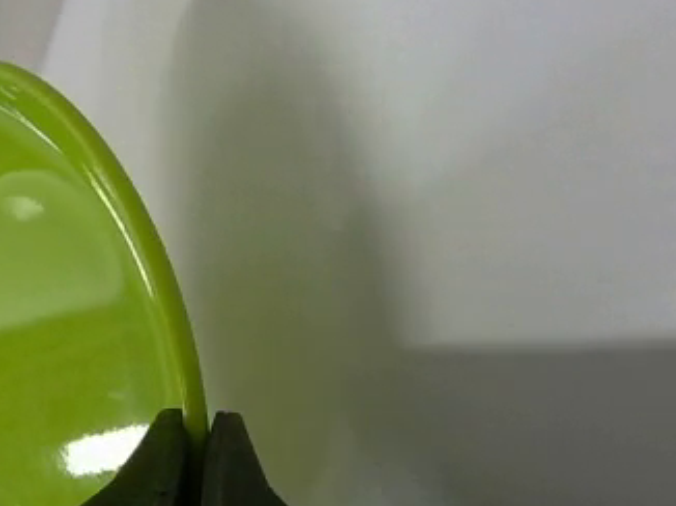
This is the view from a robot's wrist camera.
- The spot at pixel (587,341) is how far from the camera (centimeters)?
= 10.1
- Can you tell how far the spot at pixel (365,7) is from the camera (centimeters)?
= 13.6
- Distance, the spot at pixel (648,181) to the spot at pixel (587,341) (centimeters)?
= 2.1
- Report the depth value at the spot at pixel (482,231). [centimeters]
= 11.7
- What distance separates the spot at pixel (648,181) from the camera (centimeters)?
= 9.2
- Does the spot at pixel (672,413) or the spot at pixel (409,372) sit farther from the camera?
= spot at pixel (409,372)
- Give me the depth of the spot at pixel (403,110). [centimeters]
= 13.0
- How much distance lies between the spot at pixel (409,372) and the spot at pixel (403,110), point to point (centimeters)?
= 4.2
